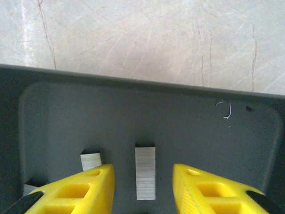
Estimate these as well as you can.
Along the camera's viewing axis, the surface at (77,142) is 113mm out.
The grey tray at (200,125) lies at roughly 110mm from the camera.
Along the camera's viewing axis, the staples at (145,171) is 108mm out.
